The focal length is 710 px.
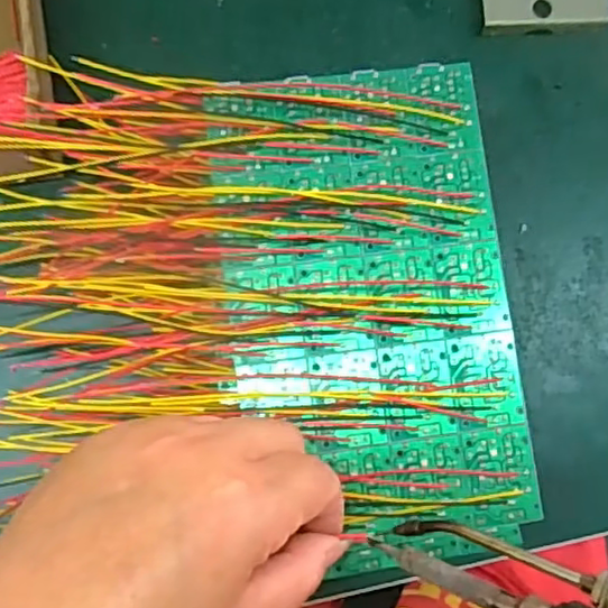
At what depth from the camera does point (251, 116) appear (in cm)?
27.3

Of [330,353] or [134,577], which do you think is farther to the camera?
[330,353]

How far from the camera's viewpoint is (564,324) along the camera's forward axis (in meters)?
0.33

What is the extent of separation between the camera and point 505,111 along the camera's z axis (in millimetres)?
344

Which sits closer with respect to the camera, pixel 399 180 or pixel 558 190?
pixel 399 180

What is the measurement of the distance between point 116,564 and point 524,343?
0.22m

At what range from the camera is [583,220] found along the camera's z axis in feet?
1.10

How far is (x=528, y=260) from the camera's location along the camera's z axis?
0.33 m

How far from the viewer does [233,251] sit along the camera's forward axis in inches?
10.43

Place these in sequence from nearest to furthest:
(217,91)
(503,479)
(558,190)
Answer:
(503,479) < (217,91) < (558,190)

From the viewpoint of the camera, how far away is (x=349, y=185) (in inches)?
10.57

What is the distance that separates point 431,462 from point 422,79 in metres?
0.14

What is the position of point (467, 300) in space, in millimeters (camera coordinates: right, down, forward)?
(61, -1, 259)

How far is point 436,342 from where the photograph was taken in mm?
256

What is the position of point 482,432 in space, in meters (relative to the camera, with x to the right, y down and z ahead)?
(0.066, 0.047, 0.250)

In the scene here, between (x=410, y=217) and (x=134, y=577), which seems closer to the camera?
(x=134, y=577)

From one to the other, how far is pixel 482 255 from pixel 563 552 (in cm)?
23.9

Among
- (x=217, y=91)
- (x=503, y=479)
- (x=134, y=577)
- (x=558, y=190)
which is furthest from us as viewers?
(x=558, y=190)

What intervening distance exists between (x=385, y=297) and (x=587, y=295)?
12.6 centimetres

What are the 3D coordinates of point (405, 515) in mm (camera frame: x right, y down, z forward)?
(36, 75, 244)

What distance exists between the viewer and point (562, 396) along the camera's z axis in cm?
32.1

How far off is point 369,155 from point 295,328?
0.234ft

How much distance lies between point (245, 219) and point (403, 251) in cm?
5.9
